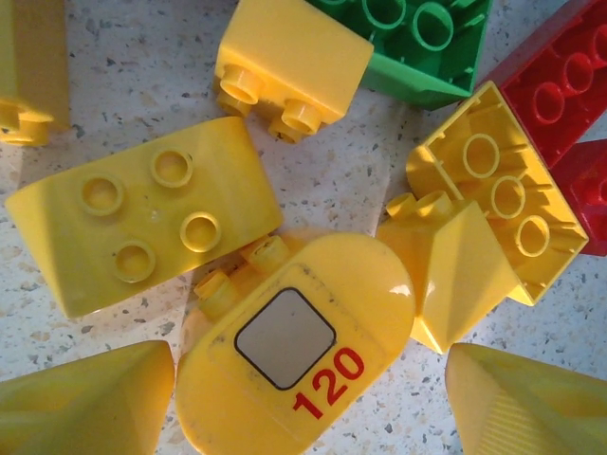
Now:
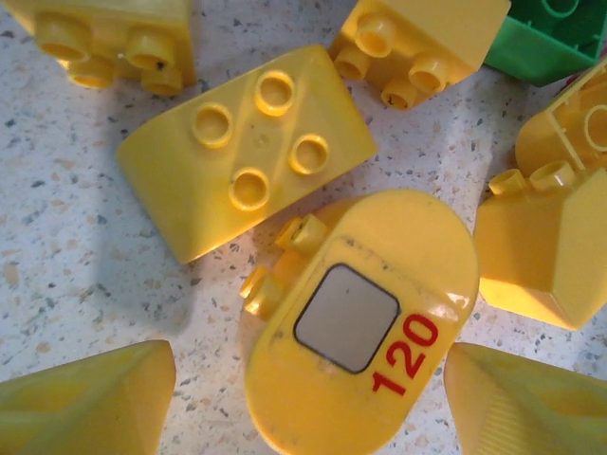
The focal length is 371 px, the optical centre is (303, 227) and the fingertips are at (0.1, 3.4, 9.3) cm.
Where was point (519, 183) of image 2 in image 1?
[410, 208]
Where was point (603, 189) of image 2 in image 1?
[476, 218]
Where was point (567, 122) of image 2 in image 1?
[446, 153]
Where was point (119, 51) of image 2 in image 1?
out of view
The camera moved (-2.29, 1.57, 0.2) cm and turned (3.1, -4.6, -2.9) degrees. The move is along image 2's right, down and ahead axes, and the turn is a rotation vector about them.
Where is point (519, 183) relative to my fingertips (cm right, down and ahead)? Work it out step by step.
Match in image 1: (410, 208)
Lens distortion: small
Corrected for the turn = (410, 208) rotated by (-3.1, 4.6, 2.9) degrees = (443, 234)
Parallax in x = 443 - 519 = -76 px
Pixels from centre = 443 - 303 = 140 px
Depth = (focal length * move right - pixels from centre * move ahead) / parallax = (371 * (-2.29) - 140 * 0.2) / (-76) = (-849.59 - 28) / (-76) = -877.59 / (-76) = 11.5 cm
Right of the camera = (x - centre x) * depth / focal length = (519 - 303) * 11.5 / 371 = 6.7 cm
Down from the camera = (y - centre y) * depth / focal length = (183 - 227) * 11.5 / 371 = -1.4 cm
From the fingertips = (right, down, depth) - fingertips = (6.7, -1.4, 11.5) - (0.1, 3.4, 9.3) = (6.6, -4.8, 2.2) cm
Would the fingertips close on that exact spot? no
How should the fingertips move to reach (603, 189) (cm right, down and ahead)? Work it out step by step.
Match in image 1: (476, 218)
Lens distortion: small
Corrected for the turn = (476, 218) rotated by (-3.1, 4.6, 2.9) degrees = (514, 248)
Parallax in x = 514 - 603 = -89 px
Pixels from centre = 514 - 303 = 211 px
Depth = (focal length * move right - pixels from centre * move ahead) / parallax = (371 * (-2.29) - 211 * 0.2) / (-89) = (-849.59 - 42.2) / (-89) = -891.79 / (-89) = 10.0 cm
Right of the camera = (x - centre x) * depth / focal length = (603 - 303) * 10.0 / 371 = 8.1 cm
Down from the camera = (y - centre y) * depth / focal length = (189 - 227) * 10.0 / 371 = -1.0 cm
From the fingertips = (right, down, depth) - fingertips = (8.1, -1.0, 10.0) - (0.1, 3.4, 9.3) = (8.0, -4.4, 0.7) cm
Would the fingertips close on that exact spot? no
